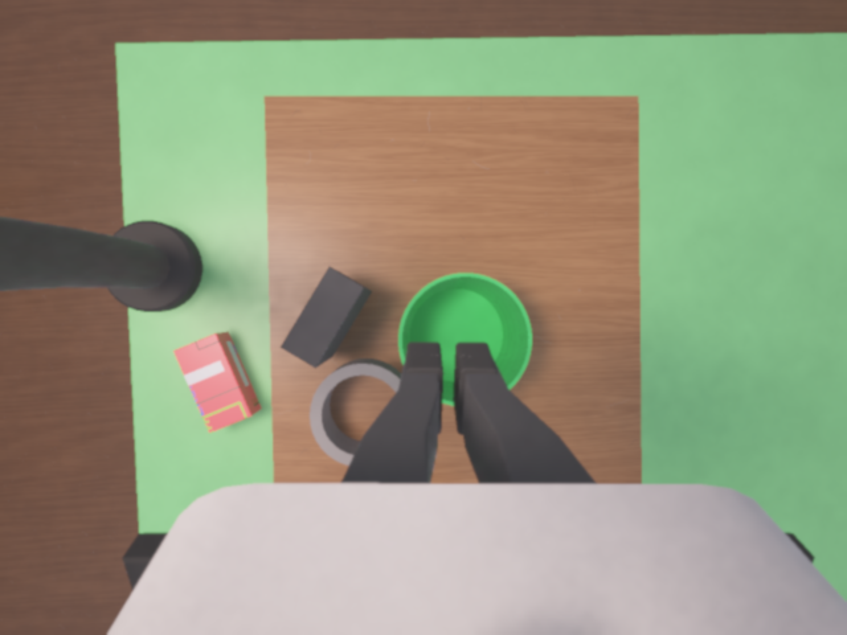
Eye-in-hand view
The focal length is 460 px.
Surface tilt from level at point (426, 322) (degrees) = 0
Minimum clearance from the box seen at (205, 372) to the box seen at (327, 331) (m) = 0.067
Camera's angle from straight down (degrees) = 2
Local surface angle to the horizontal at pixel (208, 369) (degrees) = 0
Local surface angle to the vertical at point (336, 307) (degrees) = 90
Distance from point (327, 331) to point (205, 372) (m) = 0.146
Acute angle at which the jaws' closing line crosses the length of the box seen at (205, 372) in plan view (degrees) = 67
